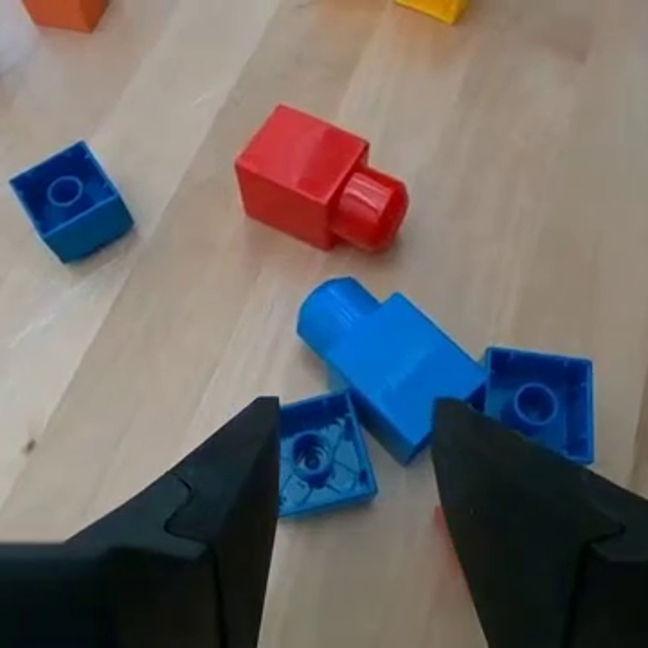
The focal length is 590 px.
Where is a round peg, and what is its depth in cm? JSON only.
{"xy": [384, 360], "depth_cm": 17.2}
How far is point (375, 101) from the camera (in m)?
0.249
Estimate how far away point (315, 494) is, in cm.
17.7
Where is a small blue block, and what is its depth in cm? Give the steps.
Position in the image: (321, 449)
Opposite edges: (327, 395), (327, 512)
Apparent span = 512 - 395 = 117 px
True span: about 3.4 cm
Depth = focal length * true span / apparent span = 590 * 3.4 / 117 = 17.1 cm
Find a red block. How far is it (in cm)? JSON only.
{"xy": [312, 180], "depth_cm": 19.8}
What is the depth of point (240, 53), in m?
0.264
